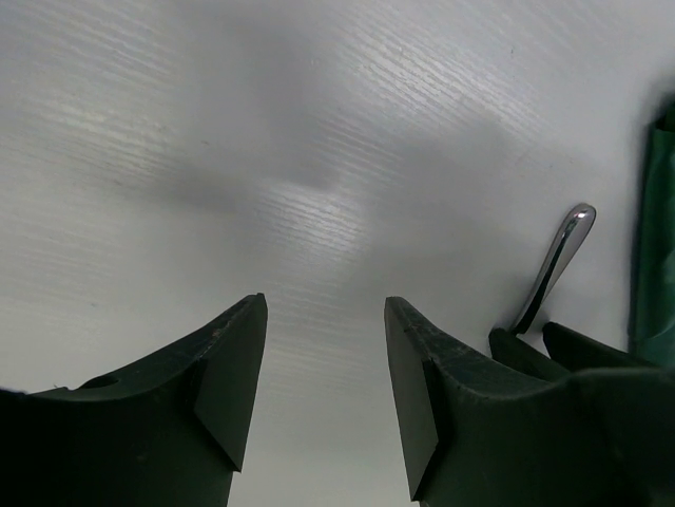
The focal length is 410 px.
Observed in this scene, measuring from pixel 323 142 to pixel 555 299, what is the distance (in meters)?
0.18

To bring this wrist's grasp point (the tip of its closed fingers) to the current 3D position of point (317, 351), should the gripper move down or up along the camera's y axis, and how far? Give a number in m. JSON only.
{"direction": "down", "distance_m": 0.035}

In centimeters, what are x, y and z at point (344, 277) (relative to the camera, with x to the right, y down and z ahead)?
(0.2, 0.9, 21.1)

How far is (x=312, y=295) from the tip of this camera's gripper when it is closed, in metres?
0.06

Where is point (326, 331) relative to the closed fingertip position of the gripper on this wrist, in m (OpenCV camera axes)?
(-0.002, 0.023, 0.077)

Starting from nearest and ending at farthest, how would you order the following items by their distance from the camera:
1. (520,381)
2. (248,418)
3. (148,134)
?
(520,381), (248,418), (148,134)

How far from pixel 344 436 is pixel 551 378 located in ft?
0.46

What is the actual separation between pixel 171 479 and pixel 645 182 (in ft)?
0.85

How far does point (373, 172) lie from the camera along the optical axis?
18.6 centimetres

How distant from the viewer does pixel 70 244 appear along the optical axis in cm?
17.0

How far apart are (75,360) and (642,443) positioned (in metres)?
0.23

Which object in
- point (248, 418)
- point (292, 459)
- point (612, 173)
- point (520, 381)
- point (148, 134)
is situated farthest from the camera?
point (292, 459)

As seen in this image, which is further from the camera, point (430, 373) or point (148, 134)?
point (148, 134)

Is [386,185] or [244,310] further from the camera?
[386,185]

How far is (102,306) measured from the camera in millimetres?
188

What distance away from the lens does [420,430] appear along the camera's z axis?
0.09 m

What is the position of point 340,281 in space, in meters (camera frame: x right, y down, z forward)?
(0.000, 0.011, 0.212)

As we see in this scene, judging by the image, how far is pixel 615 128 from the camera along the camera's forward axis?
0.20 meters

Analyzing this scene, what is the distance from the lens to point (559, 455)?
3.8 centimetres

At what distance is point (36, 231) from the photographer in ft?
0.54

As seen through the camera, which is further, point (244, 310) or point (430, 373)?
point (244, 310)

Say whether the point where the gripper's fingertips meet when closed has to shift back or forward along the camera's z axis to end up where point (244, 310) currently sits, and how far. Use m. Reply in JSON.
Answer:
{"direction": "back", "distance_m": 0.024}

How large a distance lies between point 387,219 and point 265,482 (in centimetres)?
20.4

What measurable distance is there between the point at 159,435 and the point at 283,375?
0.18 metres

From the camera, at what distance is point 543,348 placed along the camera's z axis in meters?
0.28

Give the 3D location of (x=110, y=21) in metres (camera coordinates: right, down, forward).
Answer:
(-0.077, -0.079, 0.137)

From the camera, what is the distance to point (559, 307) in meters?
0.26
